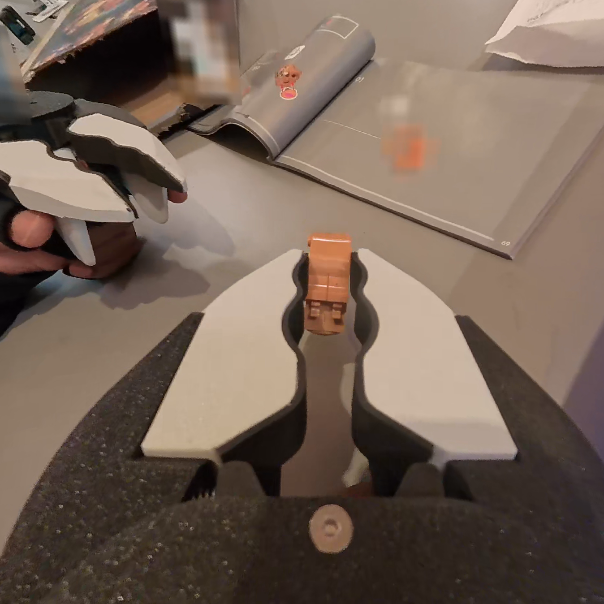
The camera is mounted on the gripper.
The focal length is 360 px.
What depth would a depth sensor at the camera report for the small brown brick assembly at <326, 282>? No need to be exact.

Roughly 136 mm.

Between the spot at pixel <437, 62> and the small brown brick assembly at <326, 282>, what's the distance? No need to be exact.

It comes to 234 mm.

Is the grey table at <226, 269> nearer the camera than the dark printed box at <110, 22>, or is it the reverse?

the grey table

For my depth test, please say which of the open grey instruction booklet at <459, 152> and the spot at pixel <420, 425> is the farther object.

The open grey instruction booklet at <459, 152> is further.

